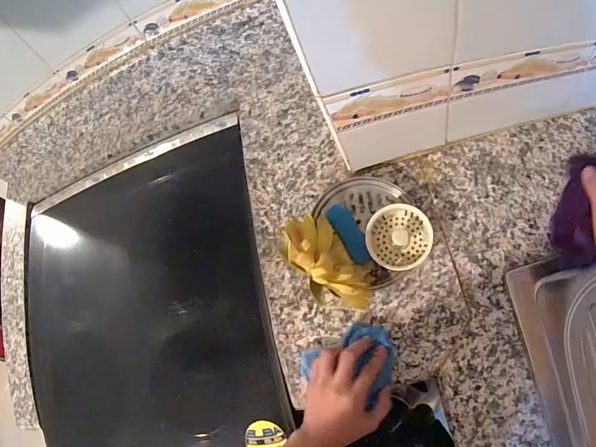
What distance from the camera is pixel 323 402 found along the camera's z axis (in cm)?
41.2

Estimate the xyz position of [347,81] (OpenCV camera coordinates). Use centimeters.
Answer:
(4.5, -14.3, 37.5)

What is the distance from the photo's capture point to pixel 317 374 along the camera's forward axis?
0.438 meters

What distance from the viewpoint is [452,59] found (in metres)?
0.352

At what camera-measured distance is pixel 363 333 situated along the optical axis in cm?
46.4

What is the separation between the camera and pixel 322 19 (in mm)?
295

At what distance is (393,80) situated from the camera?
37.8cm

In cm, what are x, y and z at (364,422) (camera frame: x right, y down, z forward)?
(6.6, 23.1, 40.8)

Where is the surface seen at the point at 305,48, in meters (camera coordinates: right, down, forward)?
(0.000, -0.155, 0.325)

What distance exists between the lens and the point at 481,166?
1.638 feet

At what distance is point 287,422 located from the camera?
19.92 inches

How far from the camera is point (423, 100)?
415mm
